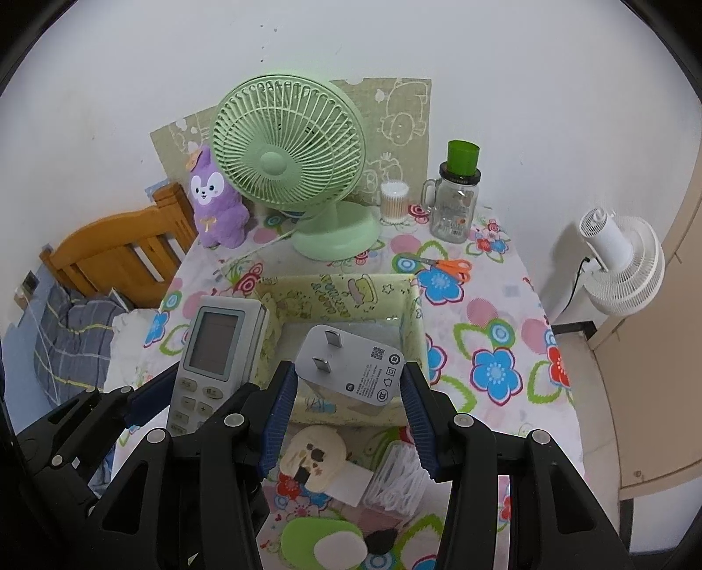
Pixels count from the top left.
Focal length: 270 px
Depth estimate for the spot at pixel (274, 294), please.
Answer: 34.2 centimetres
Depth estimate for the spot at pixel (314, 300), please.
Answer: 34.4 centimetres
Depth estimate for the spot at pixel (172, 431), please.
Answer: 11.6 centimetres
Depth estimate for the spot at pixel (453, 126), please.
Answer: 42.6 centimetres
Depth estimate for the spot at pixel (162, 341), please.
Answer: 40.1 centimetres
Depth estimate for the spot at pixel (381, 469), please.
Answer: 25.4 centimetres
